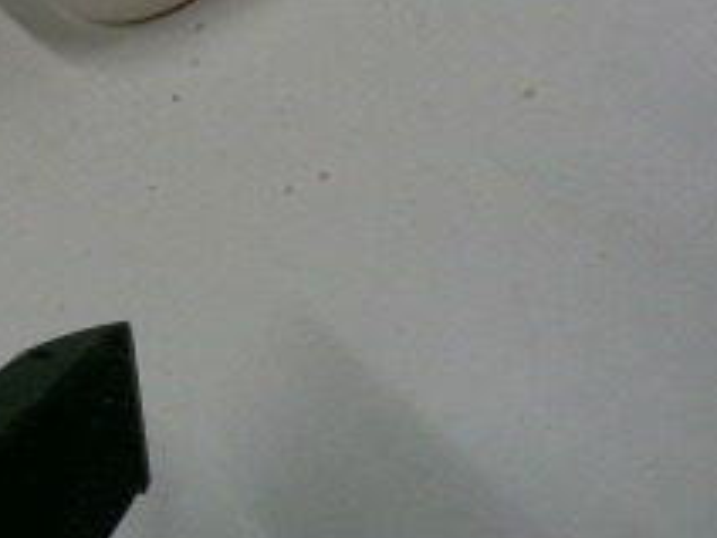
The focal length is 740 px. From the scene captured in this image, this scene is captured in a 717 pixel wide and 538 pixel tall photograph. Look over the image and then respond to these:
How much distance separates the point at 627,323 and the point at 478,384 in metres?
0.025

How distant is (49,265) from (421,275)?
0.074 m

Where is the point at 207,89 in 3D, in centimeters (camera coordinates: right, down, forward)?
(-3.3, -3.9, 16.7)

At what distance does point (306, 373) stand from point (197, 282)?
3.0 centimetres

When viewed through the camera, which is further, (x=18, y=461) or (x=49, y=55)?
(x=49, y=55)

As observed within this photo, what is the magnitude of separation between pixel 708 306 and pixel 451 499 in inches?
1.96

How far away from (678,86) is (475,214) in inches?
1.85

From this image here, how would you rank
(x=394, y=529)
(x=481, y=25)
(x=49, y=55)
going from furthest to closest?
1. (x=49, y=55)
2. (x=481, y=25)
3. (x=394, y=529)

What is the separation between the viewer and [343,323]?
0.125 metres

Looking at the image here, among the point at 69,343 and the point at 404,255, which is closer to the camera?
the point at 69,343

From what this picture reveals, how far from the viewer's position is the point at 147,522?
4.48 inches

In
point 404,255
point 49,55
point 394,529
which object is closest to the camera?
point 394,529

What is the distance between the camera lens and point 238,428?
0.119m

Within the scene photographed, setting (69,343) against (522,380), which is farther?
(522,380)

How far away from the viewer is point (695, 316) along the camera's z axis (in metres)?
0.109

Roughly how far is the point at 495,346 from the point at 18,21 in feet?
0.516

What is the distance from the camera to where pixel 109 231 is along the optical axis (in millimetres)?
150

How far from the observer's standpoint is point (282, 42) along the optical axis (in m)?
0.170

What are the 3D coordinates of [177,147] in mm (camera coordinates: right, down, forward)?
(-37, -25, 159)

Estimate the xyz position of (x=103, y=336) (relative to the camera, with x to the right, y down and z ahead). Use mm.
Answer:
(-28, 8, 85)

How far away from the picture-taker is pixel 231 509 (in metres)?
0.112

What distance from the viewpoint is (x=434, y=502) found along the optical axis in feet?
0.342

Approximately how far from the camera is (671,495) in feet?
0.315
